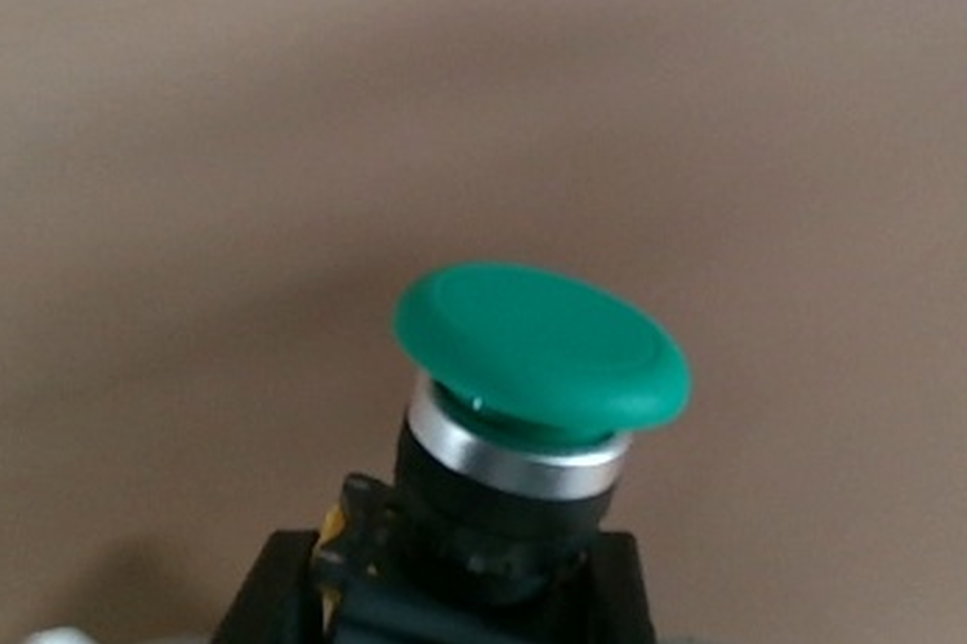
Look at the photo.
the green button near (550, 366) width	3.8 cm.
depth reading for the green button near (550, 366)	13.3 cm.
